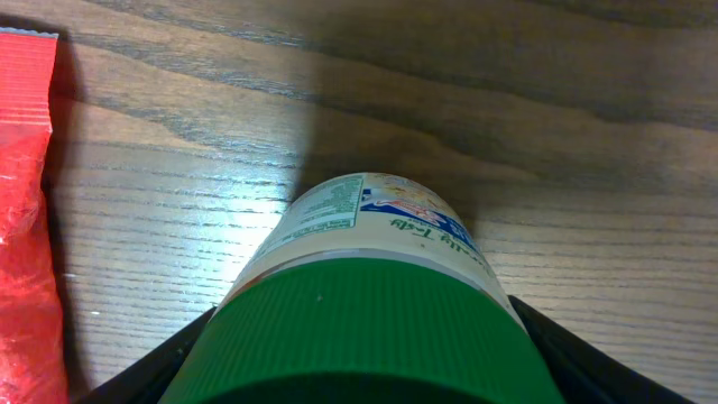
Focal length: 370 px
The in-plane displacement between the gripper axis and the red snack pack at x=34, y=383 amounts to 0.114 meters left and 0.042 meters down.
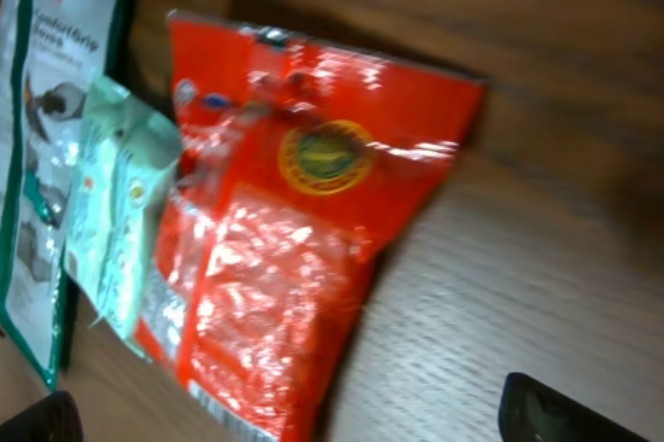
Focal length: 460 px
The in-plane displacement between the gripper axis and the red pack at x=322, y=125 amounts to 0.013 meters right and 0.047 meters up.
